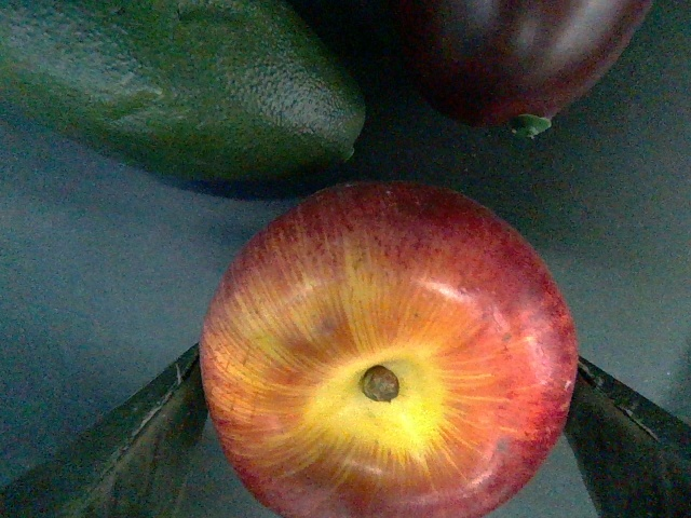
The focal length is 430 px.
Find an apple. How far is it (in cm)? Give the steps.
Pixel: (383, 357)
Opposite edges: (200, 350), (576, 350)
Size in pixels = 576 − 200 = 376 px
Physical size ≈ 6.8 cm
Depth = focal length × physical size ÷ size in pixels = 430 × 6.8 ÷ 376 = 7.8 cm
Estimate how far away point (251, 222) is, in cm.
13.2
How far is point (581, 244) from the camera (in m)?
0.14
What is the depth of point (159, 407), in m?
0.07
